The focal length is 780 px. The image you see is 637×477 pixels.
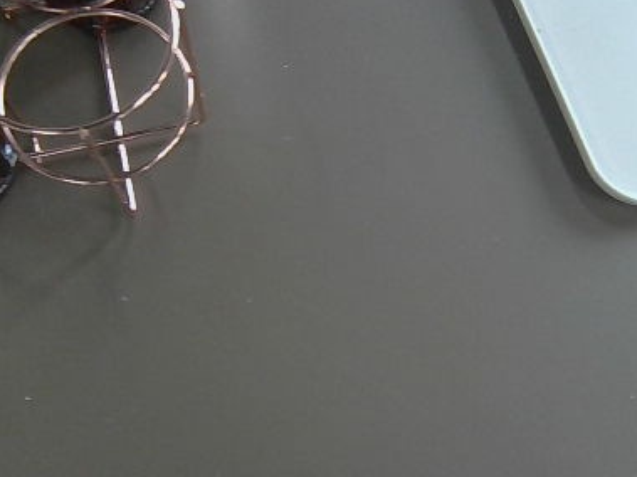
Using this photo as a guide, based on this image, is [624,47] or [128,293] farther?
[624,47]

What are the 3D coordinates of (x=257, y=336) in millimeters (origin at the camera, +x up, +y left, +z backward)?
(-49, 30, -393)

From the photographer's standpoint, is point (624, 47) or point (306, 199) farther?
point (624, 47)

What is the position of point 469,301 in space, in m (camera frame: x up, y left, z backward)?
(-0.033, -0.079, -0.405)

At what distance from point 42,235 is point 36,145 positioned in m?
0.047

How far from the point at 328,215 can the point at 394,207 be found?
0.035 m

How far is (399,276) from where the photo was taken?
1.331 ft

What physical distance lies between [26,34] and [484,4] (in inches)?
9.91

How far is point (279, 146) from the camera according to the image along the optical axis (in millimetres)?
419

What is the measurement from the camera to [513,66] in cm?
44.0

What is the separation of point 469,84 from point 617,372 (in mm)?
174

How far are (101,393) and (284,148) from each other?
155 millimetres

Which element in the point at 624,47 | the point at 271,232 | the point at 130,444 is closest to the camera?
the point at 130,444

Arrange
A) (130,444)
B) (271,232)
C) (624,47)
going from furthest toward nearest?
1. (624,47)
2. (271,232)
3. (130,444)

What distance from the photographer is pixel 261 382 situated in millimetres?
388

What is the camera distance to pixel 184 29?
16.91 inches

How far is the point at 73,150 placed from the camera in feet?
1.330

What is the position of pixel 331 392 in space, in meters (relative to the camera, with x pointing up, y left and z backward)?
(-0.076, -0.007, -0.389)

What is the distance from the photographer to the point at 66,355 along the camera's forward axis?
38.5 centimetres

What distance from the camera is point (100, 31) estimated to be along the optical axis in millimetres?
425

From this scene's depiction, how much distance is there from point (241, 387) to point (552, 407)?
0.517ft

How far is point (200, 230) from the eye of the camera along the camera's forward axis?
40.5cm

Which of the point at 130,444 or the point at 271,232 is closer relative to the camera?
the point at 130,444
